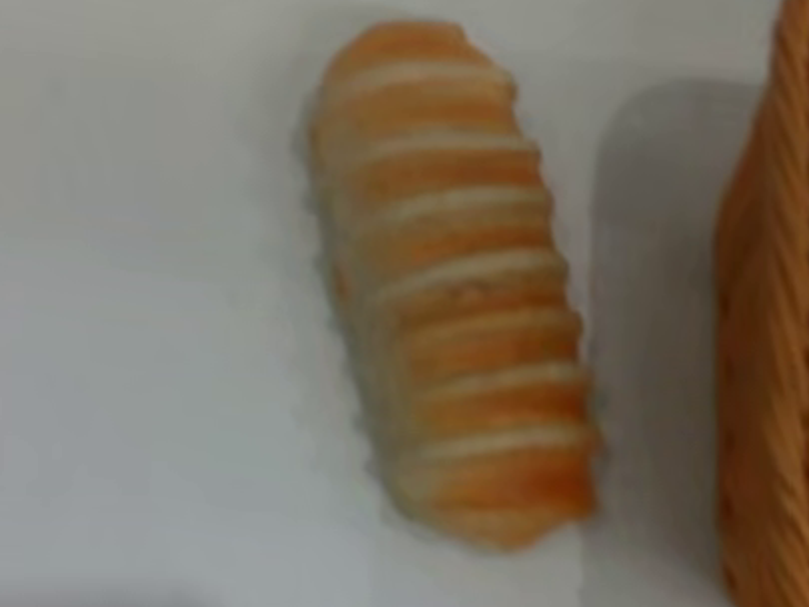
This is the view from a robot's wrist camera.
In the real world, how wide is the bread? Roughly is fine.

65 mm

What does the bread measure lengthwise? Roughly is fine.

148 mm

